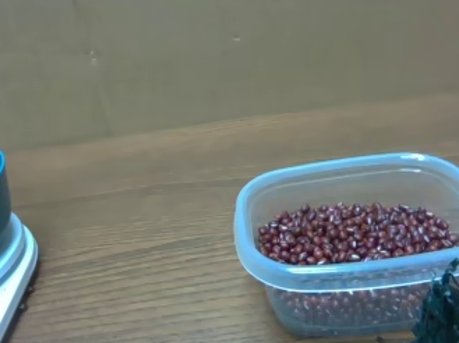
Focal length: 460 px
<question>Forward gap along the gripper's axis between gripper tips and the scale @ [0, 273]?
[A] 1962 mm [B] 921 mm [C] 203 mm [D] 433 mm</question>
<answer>C</answer>
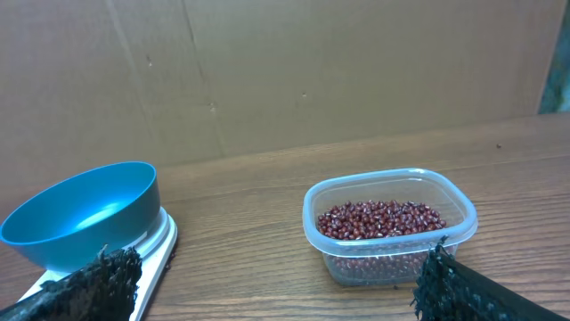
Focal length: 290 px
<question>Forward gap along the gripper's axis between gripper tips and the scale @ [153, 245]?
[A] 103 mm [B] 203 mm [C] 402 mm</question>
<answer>B</answer>
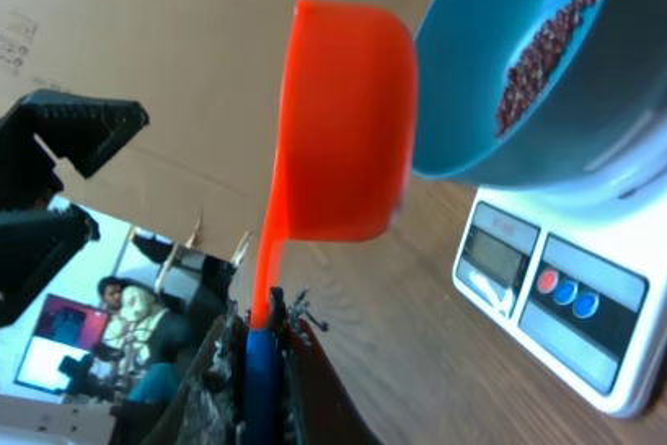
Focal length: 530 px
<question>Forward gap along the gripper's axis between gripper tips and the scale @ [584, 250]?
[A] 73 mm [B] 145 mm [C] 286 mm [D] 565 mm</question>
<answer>B</answer>
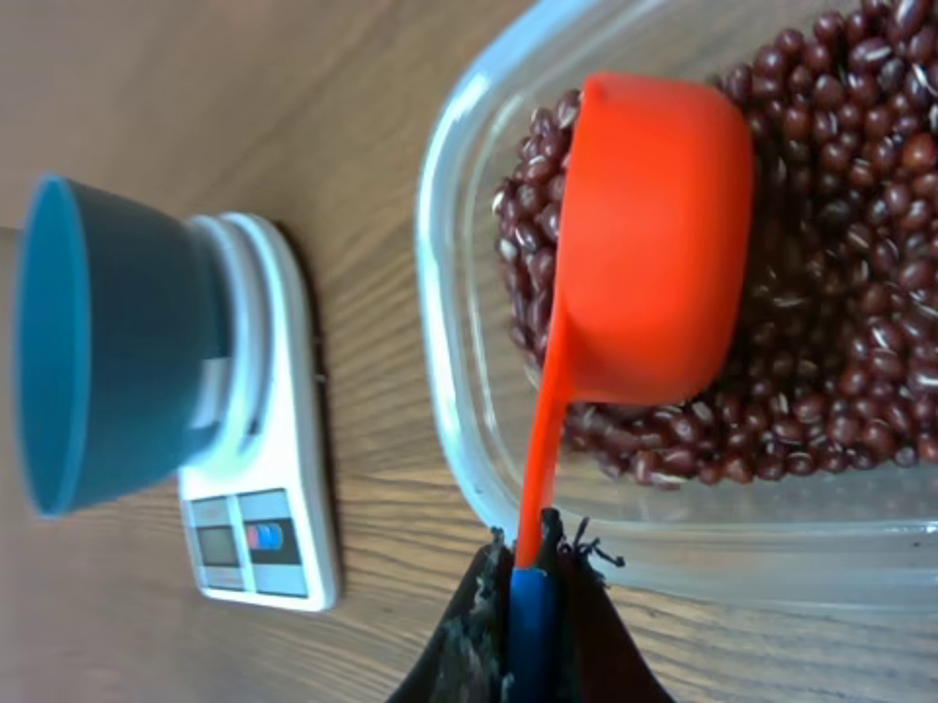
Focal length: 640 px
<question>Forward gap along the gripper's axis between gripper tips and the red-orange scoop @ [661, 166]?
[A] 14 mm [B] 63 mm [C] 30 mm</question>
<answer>C</answer>
